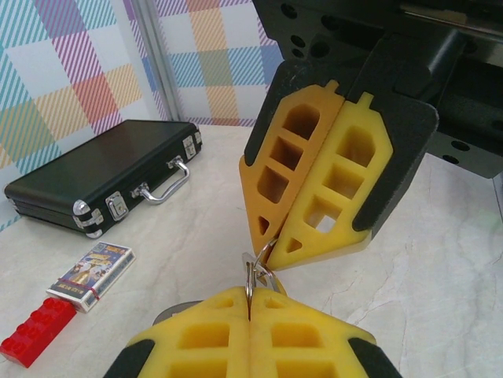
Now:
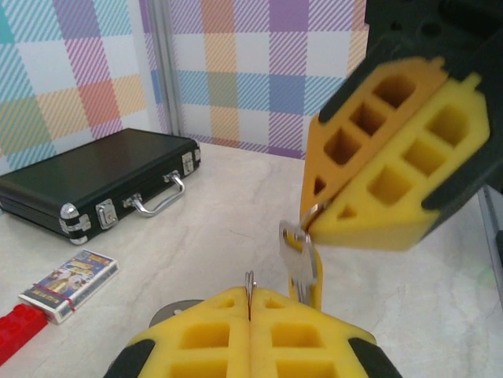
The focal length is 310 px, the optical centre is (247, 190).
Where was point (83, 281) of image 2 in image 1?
[103, 271]
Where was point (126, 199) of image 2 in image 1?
[134, 189]
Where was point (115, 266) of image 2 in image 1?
[130, 254]
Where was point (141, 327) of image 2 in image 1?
[161, 307]
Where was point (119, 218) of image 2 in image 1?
[129, 208]
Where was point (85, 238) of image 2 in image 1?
[100, 231]
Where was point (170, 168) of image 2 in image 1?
[172, 154]
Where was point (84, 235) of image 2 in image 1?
[98, 229]
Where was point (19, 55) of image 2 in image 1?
[9, 61]
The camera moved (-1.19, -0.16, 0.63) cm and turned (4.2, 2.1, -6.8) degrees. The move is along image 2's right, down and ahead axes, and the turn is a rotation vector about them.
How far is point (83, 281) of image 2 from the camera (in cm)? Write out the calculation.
In image 1: (103, 271)
Lens distortion: small
Corrected for the turn = (103, 271) rotated by (-4.2, -2.1, 6.8) degrees = (75, 278)
Shift in x = 75 − 83 = -8 px, too small to triangulate
Estimated depth ≈ 35.0 cm
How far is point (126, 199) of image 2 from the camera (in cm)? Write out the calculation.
In image 1: (134, 189)
Lens distortion: small
Corrected for the turn = (134, 189) rotated by (-4.2, -2.1, 6.8) degrees = (120, 198)
Shift in x = 120 − 126 = -6 px, too small to triangulate
Estimated depth ≈ 47.9 cm
